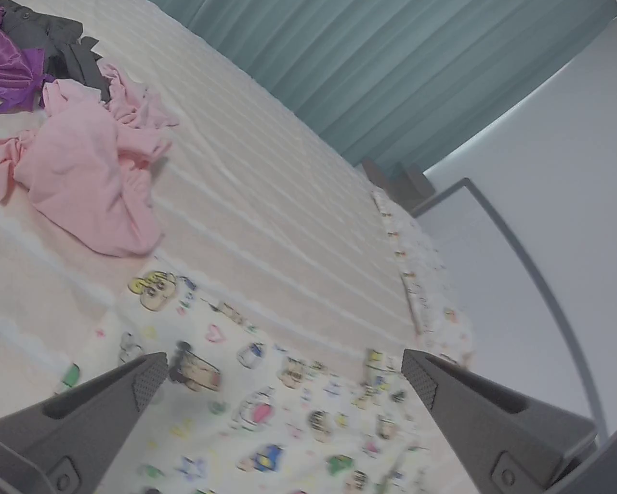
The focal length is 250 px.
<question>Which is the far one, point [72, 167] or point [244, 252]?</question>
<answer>point [244, 252]</answer>
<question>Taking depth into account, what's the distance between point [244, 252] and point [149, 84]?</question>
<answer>41.7 cm</answer>
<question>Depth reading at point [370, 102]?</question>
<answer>130.4 cm</answer>
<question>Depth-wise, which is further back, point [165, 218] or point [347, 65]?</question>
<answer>point [347, 65]</answer>
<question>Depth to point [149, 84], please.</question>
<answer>39.5 cm</answer>
